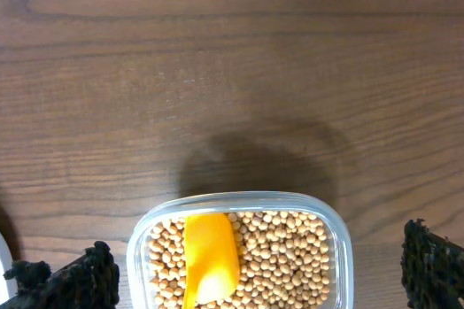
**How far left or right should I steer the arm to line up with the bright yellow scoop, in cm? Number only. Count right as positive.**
-2.6

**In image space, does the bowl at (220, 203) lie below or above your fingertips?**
above

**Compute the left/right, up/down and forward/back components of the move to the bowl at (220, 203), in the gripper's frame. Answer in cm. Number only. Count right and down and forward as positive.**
(-2.0, 4.1, 9.8)

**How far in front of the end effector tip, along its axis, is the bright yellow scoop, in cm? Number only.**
7.8

